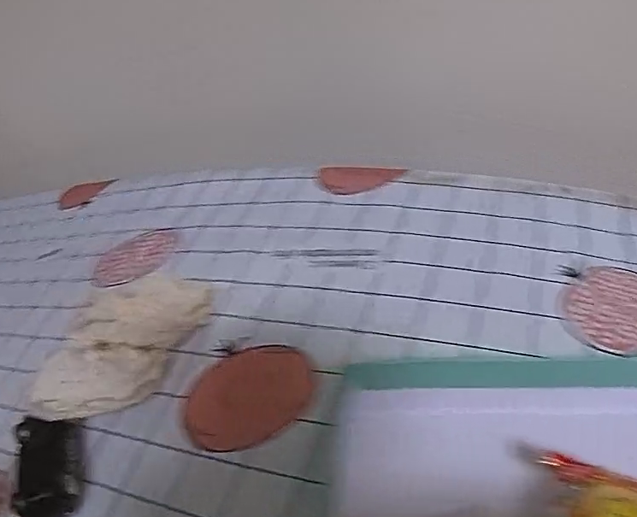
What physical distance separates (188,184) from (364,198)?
0.542 feet

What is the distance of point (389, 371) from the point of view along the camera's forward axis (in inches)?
8.20

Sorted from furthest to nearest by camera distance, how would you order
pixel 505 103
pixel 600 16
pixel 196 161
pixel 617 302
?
pixel 196 161, pixel 505 103, pixel 600 16, pixel 617 302

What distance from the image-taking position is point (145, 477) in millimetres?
224

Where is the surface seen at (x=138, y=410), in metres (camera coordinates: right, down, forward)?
(-0.097, 0.075, 0.258)

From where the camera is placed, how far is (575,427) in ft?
0.64

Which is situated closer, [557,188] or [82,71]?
[557,188]

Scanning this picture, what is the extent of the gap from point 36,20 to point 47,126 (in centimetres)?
12.4

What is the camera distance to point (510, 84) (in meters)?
0.36

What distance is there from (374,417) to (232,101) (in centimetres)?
31.6

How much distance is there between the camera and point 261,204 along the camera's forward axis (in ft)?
1.29

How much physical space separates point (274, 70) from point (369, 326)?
0.25 metres

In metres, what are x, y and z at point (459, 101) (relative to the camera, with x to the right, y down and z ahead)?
(0.099, -0.122, 0.374)

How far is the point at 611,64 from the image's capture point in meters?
0.32

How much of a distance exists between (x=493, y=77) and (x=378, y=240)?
0.511 feet

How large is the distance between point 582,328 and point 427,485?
0.393ft

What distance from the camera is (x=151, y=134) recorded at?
0.48 metres

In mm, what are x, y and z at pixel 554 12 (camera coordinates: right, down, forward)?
(152, -185, 317)

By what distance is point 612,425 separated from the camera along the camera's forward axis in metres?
0.19

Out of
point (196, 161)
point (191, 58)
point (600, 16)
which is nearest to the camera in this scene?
point (600, 16)

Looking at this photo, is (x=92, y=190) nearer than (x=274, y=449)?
No

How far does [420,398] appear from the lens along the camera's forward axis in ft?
0.69
